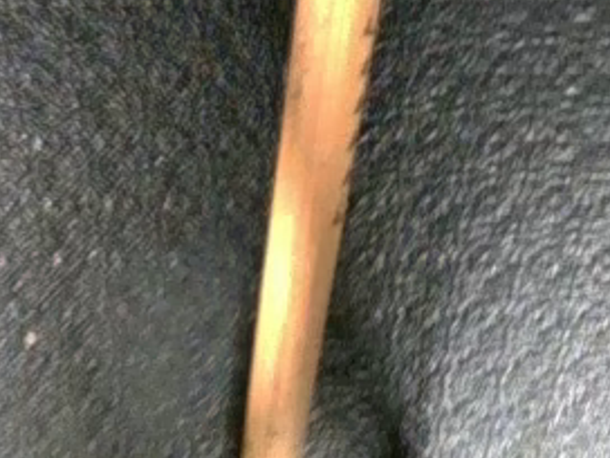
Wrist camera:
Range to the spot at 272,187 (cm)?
Approximately 7.9cm.
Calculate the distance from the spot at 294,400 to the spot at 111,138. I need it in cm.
Approximately 3.6cm.
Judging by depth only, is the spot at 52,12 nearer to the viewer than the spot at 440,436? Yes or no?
Yes.
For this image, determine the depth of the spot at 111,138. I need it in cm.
Approximately 7.7cm.
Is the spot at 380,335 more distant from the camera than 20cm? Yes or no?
No.
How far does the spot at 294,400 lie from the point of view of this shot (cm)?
Approximately 8.4cm.
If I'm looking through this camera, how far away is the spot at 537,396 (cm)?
Approximately 9.0cm.
